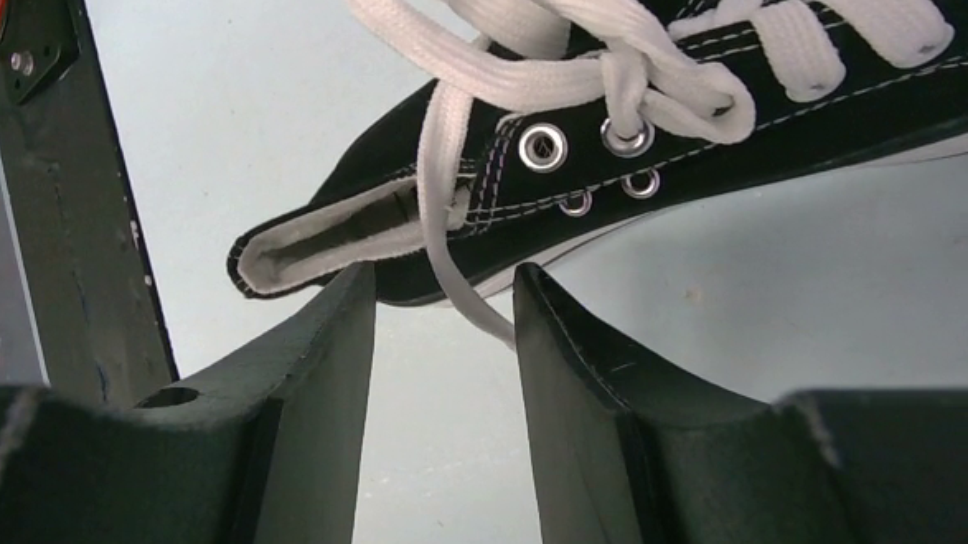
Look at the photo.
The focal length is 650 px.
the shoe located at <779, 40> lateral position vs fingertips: 5.8 centimeters to the right
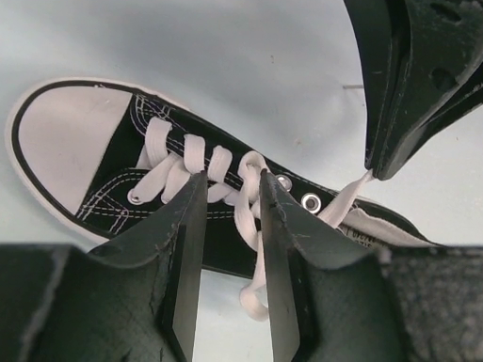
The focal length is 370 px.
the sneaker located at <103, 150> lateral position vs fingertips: 6.5 centimeters to the left
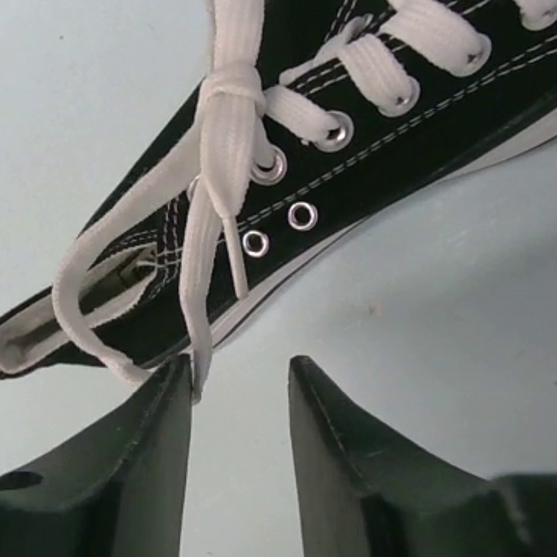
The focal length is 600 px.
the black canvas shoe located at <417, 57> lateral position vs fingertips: 3.8 centimeters to the right
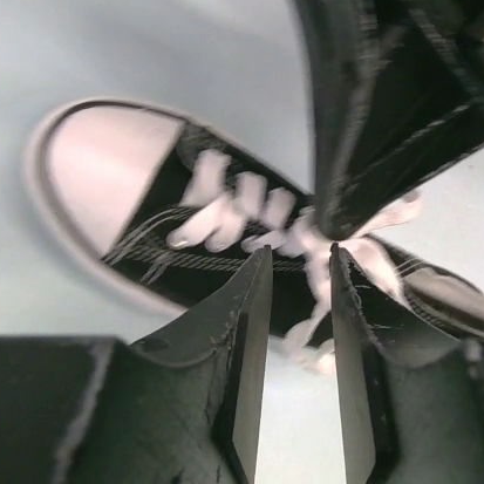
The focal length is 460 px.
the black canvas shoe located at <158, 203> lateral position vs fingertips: 6.2 centimeters to the left
